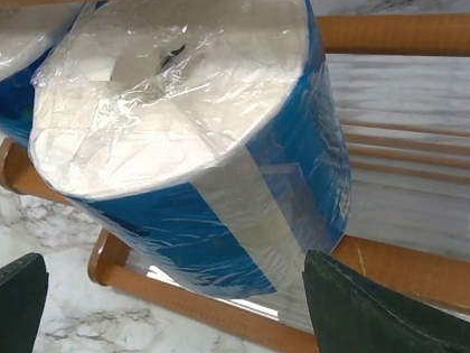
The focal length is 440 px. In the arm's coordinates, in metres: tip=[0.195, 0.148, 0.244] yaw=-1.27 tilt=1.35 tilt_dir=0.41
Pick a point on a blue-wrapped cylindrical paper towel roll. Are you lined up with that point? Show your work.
Blue-wrapped cylindrical paper towel roll: at (186, 123)
Going straight down, the gripper lands at: (216, 288)
Gap right in the image ≈ 0.020 m (as if seen from straight overhead; perspective puts the point's pixel left of the landing spot)
Gap up in the image ≈ 0.030 m
Image right, in the arm's axes = (cos(yaw), sin(yaw)) = (cos(-1.27), sin(-1.27)) = (0.296, -0.955)
Image up, in the arm's axes = (-sin(yaw), cos(yaw)) = (0.955, 0.296)
Move = gap right × image right + gap up × image up = 0.020 × (0.296, -0.955) + 0.030 × (0.955, 0.296) = (0.035, -0.010) m
New position = tip + move = (0.195, 0.148) + (0.035, -0.010) = (0.230, 0.138) m
Distance to move = √(0.035² + (-0.010)²) = 0.036 m
Lined up (within 0.02 m)? 0.036 ≥ 0.02, so no
